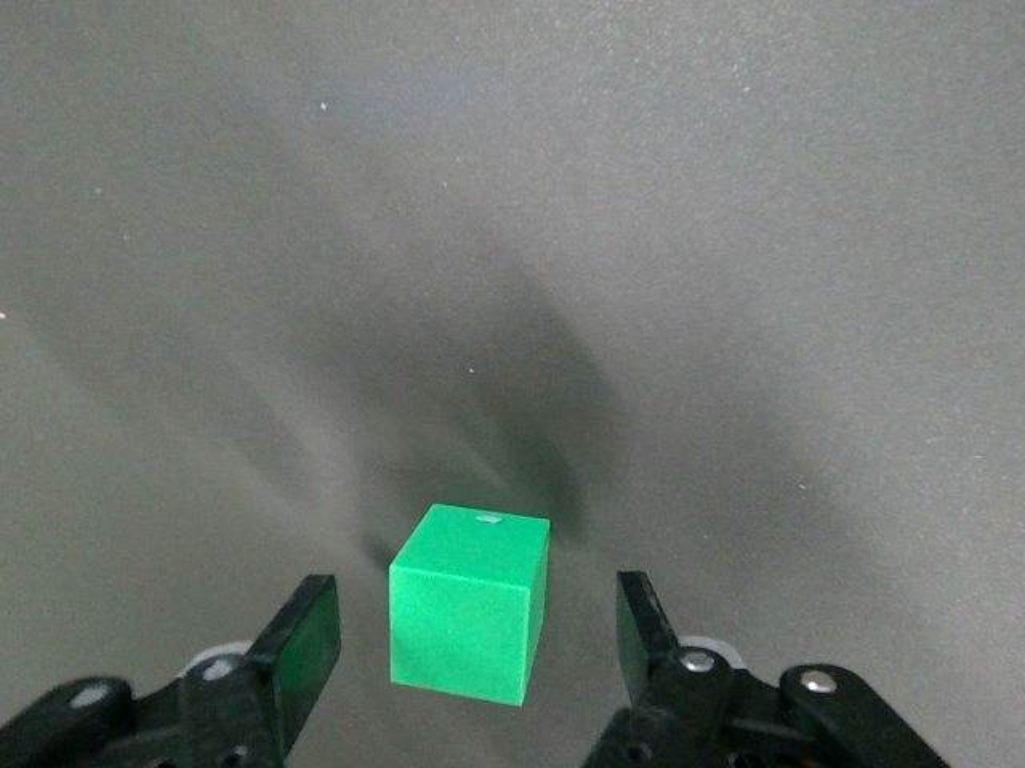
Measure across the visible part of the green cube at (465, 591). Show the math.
Real size: about 4.9 cm
Edge pixels: (452, 694), (477, 508)
Size in the image = sqrt((477 - 452)^2 + (694 - 508)^2) = 188 px
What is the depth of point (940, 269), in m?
0.14
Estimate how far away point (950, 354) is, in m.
0.14
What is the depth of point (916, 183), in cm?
13.6
